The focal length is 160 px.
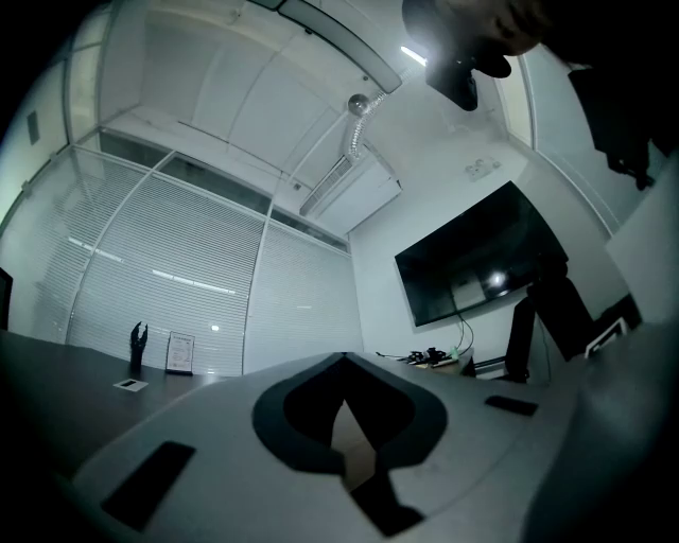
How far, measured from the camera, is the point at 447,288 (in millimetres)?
1113

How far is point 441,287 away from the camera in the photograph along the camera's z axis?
1.15m

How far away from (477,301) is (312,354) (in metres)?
1.40

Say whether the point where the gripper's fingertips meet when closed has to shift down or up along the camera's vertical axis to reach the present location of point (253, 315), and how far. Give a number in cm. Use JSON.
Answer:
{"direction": "down", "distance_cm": 29.1}

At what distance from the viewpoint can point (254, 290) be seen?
122.0 centimetres

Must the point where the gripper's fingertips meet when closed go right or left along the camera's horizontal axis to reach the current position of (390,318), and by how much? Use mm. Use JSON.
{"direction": "right", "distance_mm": 516}

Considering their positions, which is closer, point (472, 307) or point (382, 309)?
point (472, 307)

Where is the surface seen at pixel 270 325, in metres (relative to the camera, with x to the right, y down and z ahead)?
(-0.584, 0.434, 1.203)

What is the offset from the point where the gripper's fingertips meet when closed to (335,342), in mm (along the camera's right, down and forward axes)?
(-72, 675, 1466)

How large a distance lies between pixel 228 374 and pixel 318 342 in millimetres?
816

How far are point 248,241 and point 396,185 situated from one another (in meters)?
1.73

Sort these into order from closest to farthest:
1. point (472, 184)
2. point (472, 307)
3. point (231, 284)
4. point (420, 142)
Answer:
point (472, 307)
point (231, 284)
point (472, 184)
point (420, 142)

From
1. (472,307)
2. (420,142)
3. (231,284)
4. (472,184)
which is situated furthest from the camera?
(420,142)

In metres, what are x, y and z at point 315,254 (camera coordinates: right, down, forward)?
(-0.318, -0.216, 1.910)

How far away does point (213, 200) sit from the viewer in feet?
4.03

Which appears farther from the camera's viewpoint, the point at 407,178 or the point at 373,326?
the point at 407,178

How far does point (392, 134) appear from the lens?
1684 millimetres

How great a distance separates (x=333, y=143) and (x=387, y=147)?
74.7cm

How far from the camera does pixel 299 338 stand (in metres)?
1.33

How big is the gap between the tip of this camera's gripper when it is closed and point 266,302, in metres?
1.34

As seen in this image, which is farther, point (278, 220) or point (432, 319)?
point (278, 220)

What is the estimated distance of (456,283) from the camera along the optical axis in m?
1.06

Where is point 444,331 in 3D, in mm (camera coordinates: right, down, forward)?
(874, 512, 1191)

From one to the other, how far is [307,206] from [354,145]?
0.98 metres

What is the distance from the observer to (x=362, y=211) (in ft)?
6.77

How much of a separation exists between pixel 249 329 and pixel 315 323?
2.040 ft

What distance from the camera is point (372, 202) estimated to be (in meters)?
1.93
